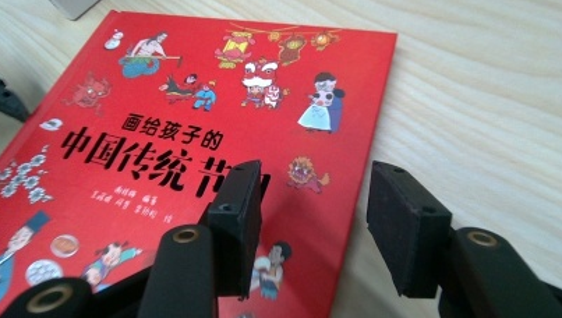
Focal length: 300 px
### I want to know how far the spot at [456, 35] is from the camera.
About 6 in

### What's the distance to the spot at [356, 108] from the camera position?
About 5 in

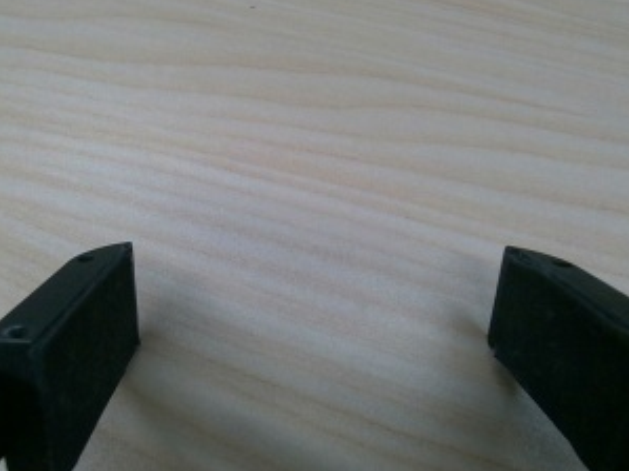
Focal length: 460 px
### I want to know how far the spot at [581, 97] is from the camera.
About 6 in

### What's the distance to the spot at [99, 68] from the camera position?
About 5 in

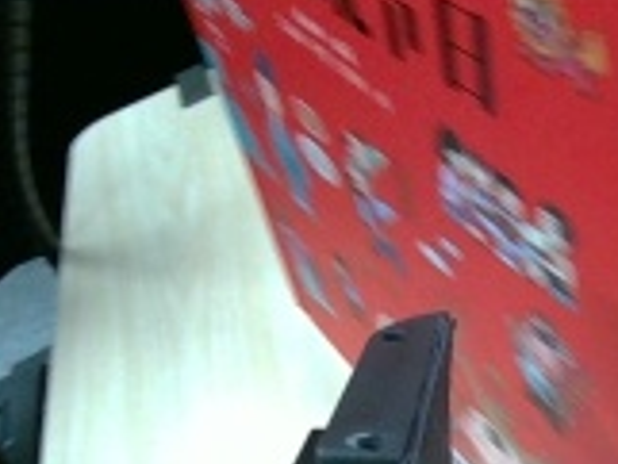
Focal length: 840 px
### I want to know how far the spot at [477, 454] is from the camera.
About 9 in

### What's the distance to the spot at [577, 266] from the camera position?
About 5 in

